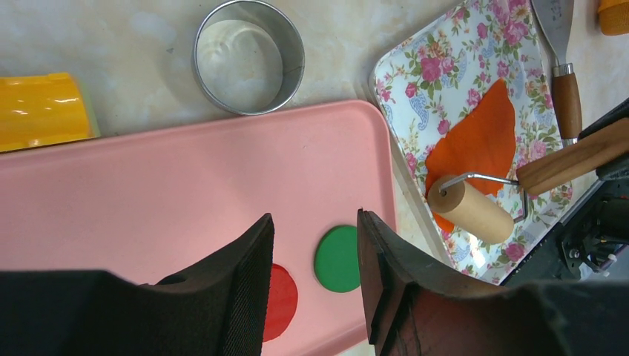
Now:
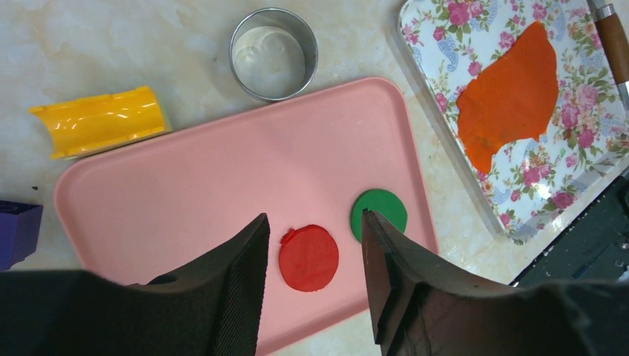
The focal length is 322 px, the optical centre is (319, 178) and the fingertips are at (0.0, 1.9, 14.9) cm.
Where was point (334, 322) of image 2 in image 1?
out of view
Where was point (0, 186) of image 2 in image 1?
out of view
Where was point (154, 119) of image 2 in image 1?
[72, 120]
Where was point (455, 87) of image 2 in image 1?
[424, 147]
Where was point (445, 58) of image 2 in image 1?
[416, 116]
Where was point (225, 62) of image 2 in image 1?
[185, 56]
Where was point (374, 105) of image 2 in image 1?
[355, 132]
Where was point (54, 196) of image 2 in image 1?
out of view
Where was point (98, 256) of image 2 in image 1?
out of view
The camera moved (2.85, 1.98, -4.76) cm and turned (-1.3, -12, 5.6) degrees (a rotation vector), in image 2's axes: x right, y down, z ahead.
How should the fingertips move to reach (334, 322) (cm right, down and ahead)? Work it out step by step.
Match in image 1: out of view, so can't triangulate
Estimated depth ≈ 31.8 cm
Right of the camera ≈ 1.5 cm
Down from the camera ≈ 14.4 cm
From the fingertips = (right, down, depth) - fingertips = (1.5, 14.4, 31.8) - (0.0, 1.9, 14.9) = (1.5, 12.5, 16.9) cm
Would closing now pinch that exact spot? no
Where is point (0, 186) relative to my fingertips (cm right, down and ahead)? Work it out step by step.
Match in image 1: out of view, so can't triangulate
Estimated depth ≈ 24.0 cm
Right of the camera ≈ -24.2 cm
Down from the camera ≈ 0.6 cm
From the fingertips = (right, down, depth) - fingertips = (-24.2, 0.6, 24.0) - (0.0, 1.9, 14.9) = (-24.2, -1.3, 9.1) cm
Would closing now pinch that exact spot? no
